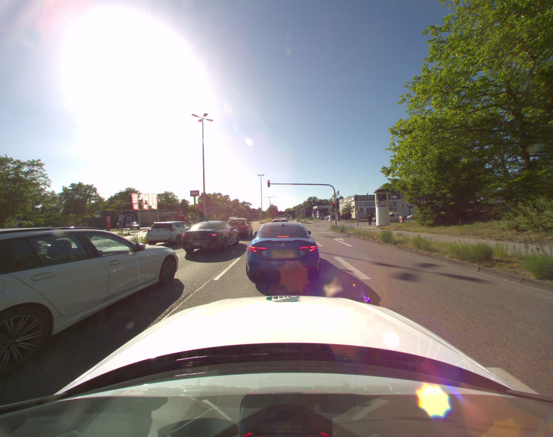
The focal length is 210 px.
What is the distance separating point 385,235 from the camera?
36.5 feet

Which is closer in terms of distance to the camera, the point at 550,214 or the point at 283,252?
the point at 283,252

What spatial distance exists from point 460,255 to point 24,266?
9528 millimetres

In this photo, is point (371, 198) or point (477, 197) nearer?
point (477, 197)

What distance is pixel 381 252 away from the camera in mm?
8874

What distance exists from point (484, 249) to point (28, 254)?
1041 centimetres

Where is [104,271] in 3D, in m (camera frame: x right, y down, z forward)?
(-2.68, 0.81, 3.14)

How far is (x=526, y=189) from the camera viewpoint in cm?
971

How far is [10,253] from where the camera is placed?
2.20m

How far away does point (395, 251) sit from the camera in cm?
927

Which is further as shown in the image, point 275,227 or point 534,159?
point 534,159

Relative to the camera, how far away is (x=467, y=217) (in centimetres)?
1363

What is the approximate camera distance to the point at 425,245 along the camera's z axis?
26.9 ft

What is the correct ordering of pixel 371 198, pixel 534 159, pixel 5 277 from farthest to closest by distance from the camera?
pixel 371 198 > pixel 534 159 > pixel 5 277

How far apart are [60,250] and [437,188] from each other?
19054 millimetres

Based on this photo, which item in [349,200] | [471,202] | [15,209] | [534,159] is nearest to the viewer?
[534,159]

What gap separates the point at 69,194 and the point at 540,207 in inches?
4231

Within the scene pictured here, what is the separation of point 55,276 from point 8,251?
1.63 feet

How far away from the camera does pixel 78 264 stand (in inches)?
111

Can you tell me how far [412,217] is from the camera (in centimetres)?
1627

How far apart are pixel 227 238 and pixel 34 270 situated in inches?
303

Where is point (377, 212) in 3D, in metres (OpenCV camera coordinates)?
(10.63, -0.52, 22.65)

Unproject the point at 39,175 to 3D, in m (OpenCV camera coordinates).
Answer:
(-25.27, -4.27, 21.68)
